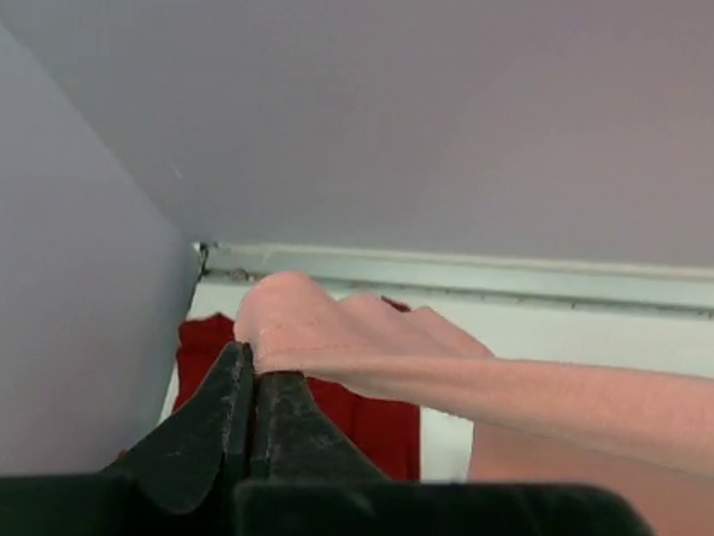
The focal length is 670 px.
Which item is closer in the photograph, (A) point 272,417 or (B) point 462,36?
(A) point 272,417

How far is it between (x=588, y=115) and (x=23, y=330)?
1.168 feet

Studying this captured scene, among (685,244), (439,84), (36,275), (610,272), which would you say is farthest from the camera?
(610,272)

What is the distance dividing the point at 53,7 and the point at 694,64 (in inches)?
12.93

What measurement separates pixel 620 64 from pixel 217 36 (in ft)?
0.675

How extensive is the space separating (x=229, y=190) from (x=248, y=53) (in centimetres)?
16.2

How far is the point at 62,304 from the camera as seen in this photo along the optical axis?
0.435m

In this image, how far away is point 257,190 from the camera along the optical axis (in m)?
0.508

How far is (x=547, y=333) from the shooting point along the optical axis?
0.512 m

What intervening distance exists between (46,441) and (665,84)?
0.422 metres

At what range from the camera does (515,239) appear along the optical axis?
51.8cm

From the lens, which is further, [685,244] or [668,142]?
[685,244]

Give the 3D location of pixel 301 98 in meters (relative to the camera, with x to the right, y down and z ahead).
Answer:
(-0.034, -0.101, 0.399)

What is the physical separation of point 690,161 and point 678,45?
9.8cm

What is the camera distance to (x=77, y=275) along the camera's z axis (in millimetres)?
450

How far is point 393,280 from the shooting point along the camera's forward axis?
0.557 metres

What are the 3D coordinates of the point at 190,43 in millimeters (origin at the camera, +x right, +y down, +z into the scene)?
(-93, -125, 367)

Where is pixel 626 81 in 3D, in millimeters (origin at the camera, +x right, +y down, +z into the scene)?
(134, -93, 349)

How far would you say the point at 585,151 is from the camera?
0.407m

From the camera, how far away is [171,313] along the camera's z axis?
58.1cm

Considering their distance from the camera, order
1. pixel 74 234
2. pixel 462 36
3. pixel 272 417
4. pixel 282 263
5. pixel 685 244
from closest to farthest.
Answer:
pixel 272 417
pixel 462 36
pixel 74 234
pixel 685 244
pixel 282 263

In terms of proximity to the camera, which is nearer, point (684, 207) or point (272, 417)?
point (272, 417)

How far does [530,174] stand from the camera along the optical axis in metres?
0.437
